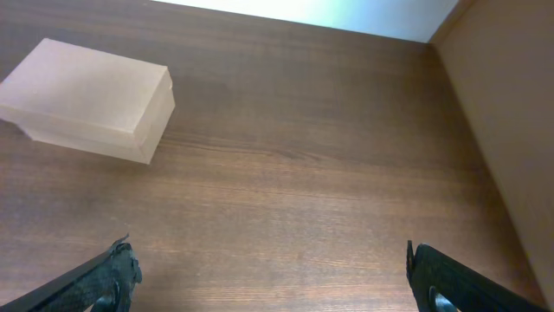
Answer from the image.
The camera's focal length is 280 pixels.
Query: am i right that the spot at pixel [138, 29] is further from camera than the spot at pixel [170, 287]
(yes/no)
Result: Yes.
